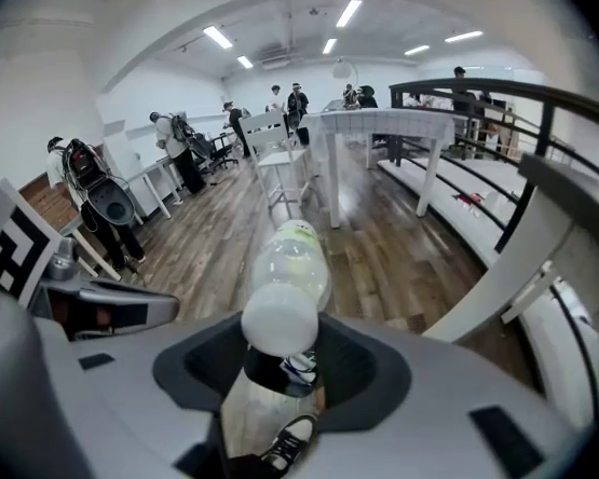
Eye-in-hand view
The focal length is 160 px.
how far between the surface at 181,259 and the surface at 381,200
A: 1.81 m
B: 0.93 m
A
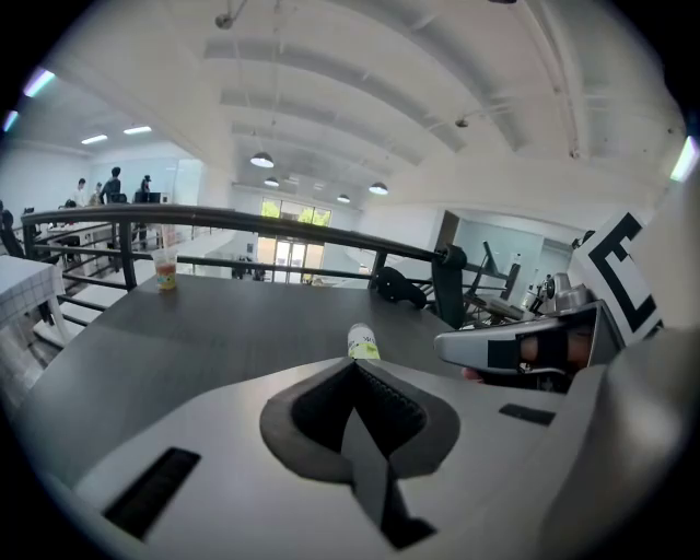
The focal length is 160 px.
how far between the surface at 356,155 and the surface at 295,346
A: 8.42 m
B: 12.30 m
C: 5.76 m
D: 17.96 m
C
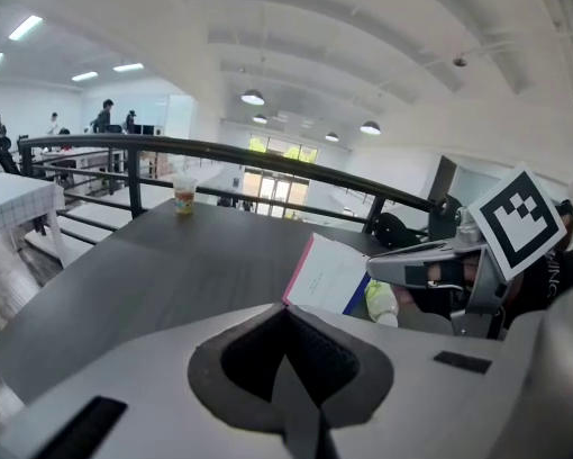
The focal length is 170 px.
how far between the surface at 175,250 and the surface at 382,81
A: 10.80 m
B: 5.34 m
B
